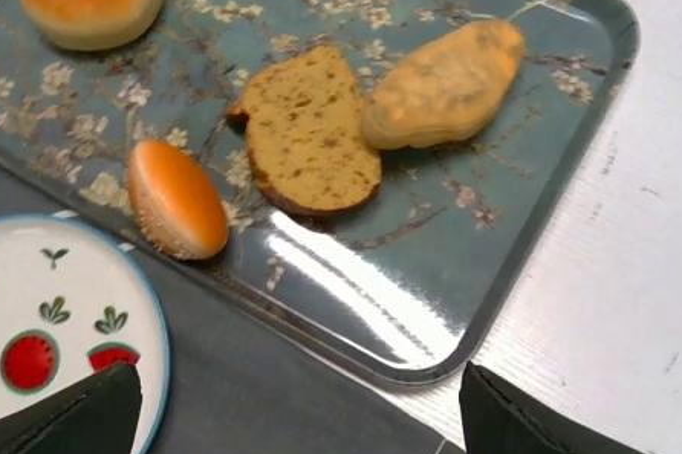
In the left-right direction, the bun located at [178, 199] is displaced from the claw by 81 mm to the left.
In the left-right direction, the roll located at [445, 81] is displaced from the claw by 77 mm to the right.
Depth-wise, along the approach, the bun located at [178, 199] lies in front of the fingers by 190 mm.
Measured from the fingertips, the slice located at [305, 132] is 263 mm away.
